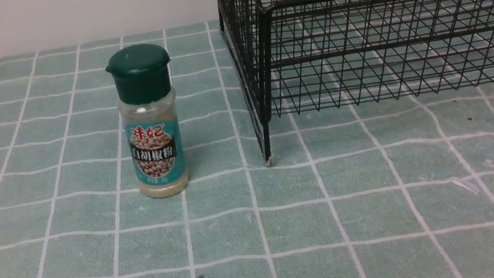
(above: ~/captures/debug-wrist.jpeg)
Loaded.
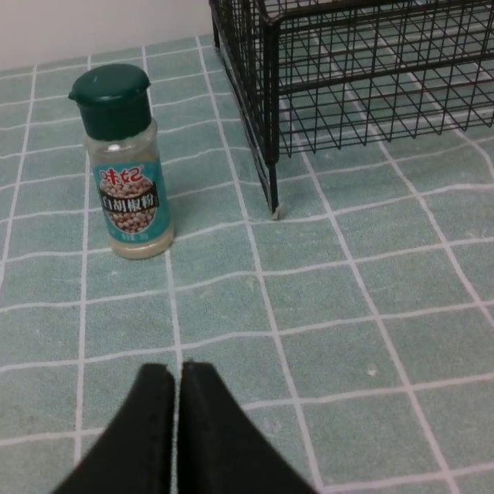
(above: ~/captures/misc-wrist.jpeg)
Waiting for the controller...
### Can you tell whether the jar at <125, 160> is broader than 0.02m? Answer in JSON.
{"answer": true}

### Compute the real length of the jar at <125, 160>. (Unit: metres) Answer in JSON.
{"answer_m": 0.10}

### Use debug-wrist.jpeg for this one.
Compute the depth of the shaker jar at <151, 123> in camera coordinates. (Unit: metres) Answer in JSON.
{"answer_m": 0.30}

